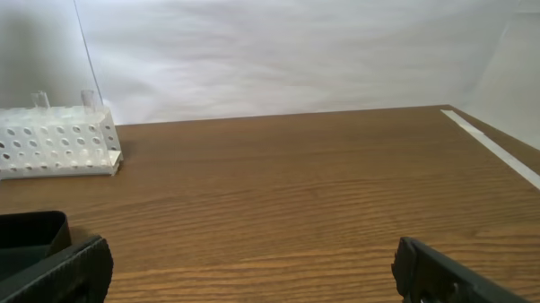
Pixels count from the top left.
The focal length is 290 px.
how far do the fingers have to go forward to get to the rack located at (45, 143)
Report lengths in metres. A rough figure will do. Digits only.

0.31

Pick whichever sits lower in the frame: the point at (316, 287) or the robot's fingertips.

the point at (316, 287)

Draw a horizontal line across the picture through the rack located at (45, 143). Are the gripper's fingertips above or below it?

below

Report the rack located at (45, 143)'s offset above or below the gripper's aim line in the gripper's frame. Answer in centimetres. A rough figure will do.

down by 10

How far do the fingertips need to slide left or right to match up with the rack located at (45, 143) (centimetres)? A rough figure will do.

left by 30

